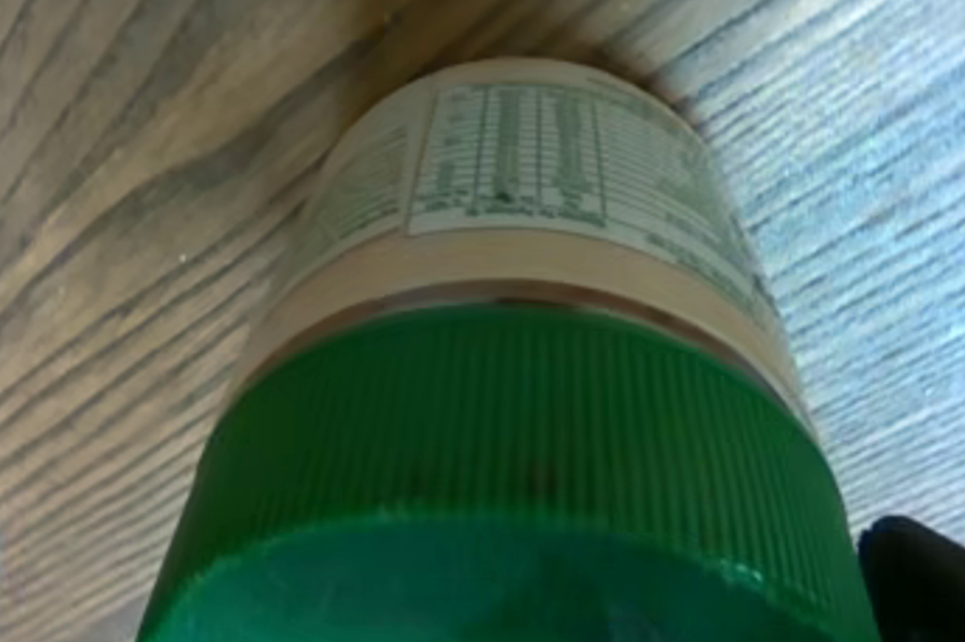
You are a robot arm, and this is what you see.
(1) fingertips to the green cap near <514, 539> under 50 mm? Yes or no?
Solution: Yes
